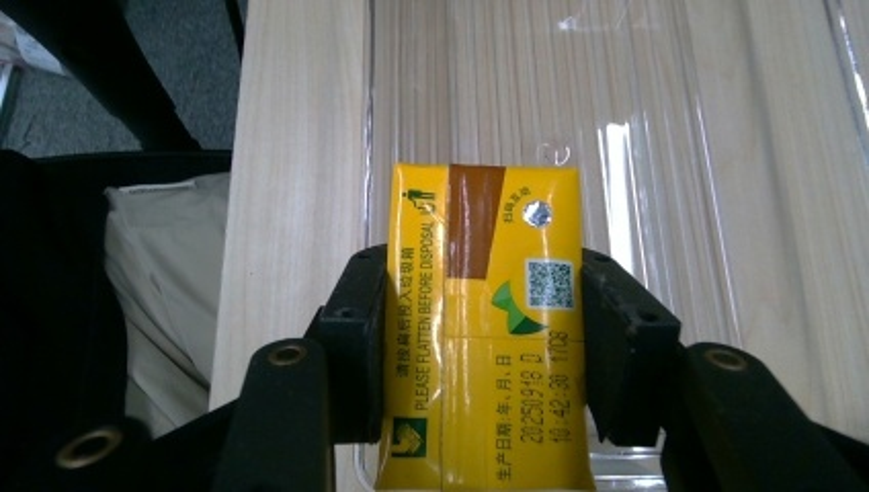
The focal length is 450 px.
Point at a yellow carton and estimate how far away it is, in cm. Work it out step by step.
Pixel: (484, 425)
Endpoints: (388, 326), (581, 326)
Size in pixels = 581 − 388 = 193 px
Real size ≈ 3.3 cm
Distance = focal length × real size / size in pixels = 450 × 3.3 / 193 = 7.7 cm
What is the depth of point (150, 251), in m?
0.29
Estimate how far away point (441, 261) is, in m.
0.08
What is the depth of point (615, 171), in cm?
21.6
